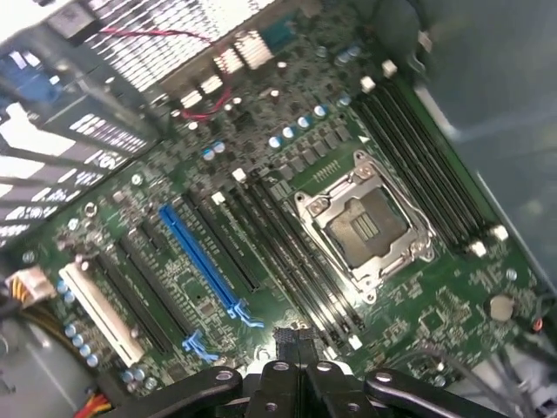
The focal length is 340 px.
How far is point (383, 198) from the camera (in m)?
0.264
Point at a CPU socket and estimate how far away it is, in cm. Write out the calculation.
Position in the image: (370, 230)
Edges: (333, 183), (401, 268)
Size in the image = √((401 − 333)² + (268 − 183)²) = 109 px
True size ≈ 8.4 cm
Distance from the camera = focal length × true size / size in the image = 340 × 8.4 / 109 = 26.2 cm
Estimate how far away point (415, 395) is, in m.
0.084
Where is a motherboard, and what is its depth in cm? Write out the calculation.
Position in the image: (316, 208)
Edges: (117, 372), (446, 139)
Size in the image = √((446 − 117)² + (372 − 139)²) = 403 px
True size ≈ 31.2 cm
Distance from the camera = focal length × true size / size in the image = 340 × 31.2 / 403 = 26.3 cm
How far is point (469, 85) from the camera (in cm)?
21.7
